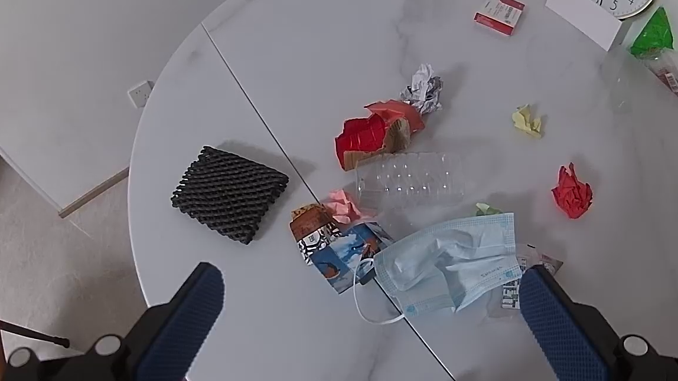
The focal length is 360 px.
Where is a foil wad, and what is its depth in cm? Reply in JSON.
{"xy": [424, 89], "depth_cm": 48.5}
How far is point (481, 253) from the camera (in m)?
0.379
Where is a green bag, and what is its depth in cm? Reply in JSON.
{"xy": [653, 33], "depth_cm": 58.0}
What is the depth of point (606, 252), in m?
0.402
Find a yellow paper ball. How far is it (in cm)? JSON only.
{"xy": [529, 121], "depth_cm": 50.0}
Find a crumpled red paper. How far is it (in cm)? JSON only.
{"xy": [573, 192], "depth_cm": 40.5}
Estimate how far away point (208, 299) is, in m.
0.097
